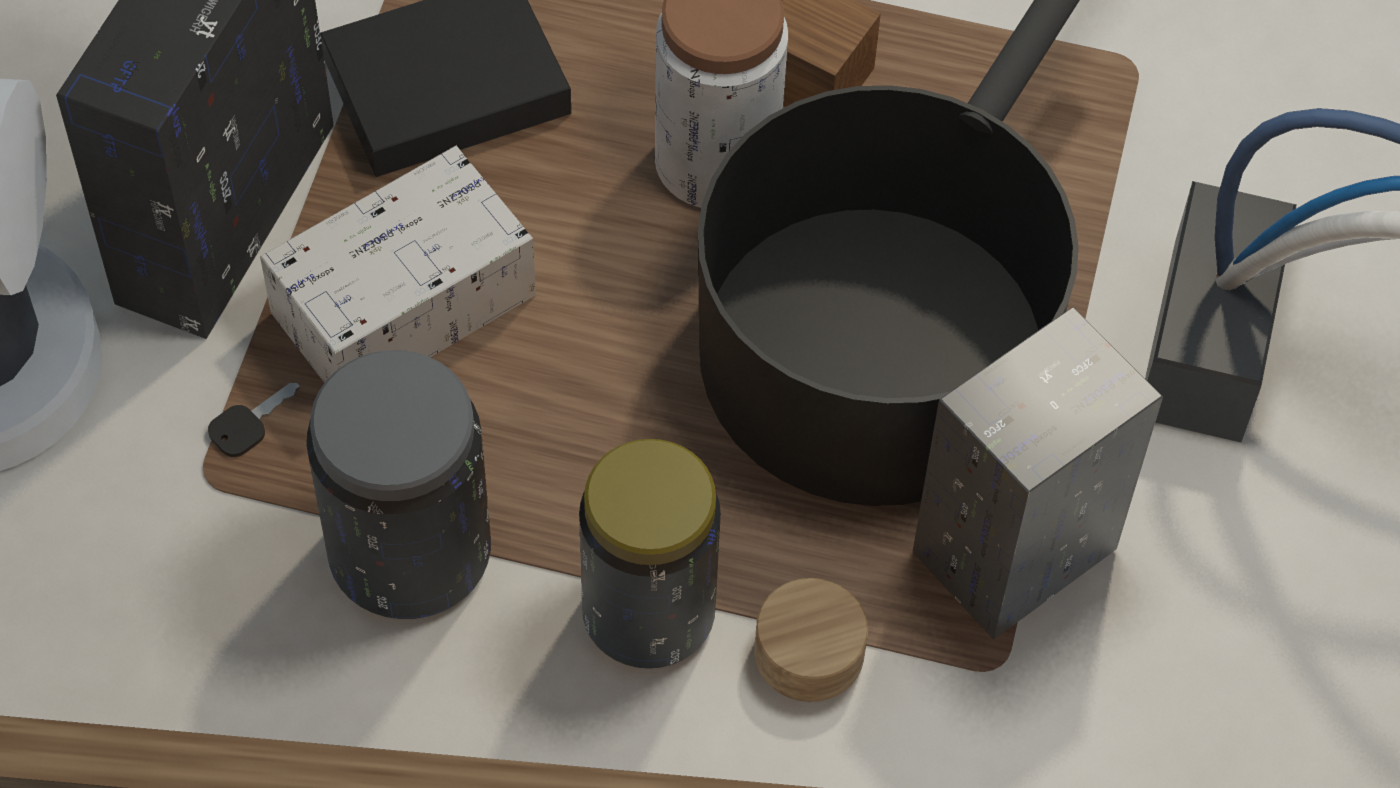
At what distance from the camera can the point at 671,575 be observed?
4.794ft

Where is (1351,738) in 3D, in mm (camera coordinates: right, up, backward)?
(339, -179, -1545)

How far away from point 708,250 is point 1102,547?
0.264m

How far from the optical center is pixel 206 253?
160.7cm

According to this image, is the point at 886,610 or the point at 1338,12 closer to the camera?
the point at 886,610

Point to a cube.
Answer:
(828, 46)

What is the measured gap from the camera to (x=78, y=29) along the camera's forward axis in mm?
1763

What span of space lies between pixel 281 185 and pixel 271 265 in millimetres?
88

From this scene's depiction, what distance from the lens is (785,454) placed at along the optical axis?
1587 mm

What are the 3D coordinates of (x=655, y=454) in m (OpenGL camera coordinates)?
(-0.022, -0.030, -1.471)

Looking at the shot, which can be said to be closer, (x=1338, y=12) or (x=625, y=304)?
(x=625, y=304)

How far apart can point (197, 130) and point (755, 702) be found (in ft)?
1.359

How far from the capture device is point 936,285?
167.6 cm

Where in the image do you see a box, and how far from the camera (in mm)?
(1033, 471), 1434 mm

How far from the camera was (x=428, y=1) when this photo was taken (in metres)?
1.743

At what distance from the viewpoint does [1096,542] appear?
1562mm

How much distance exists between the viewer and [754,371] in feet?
5.045

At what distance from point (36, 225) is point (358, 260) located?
17.9cm

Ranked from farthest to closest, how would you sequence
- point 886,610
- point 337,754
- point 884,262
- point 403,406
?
point 884,262 → point 886,610 → point 403,406 → point 337,754
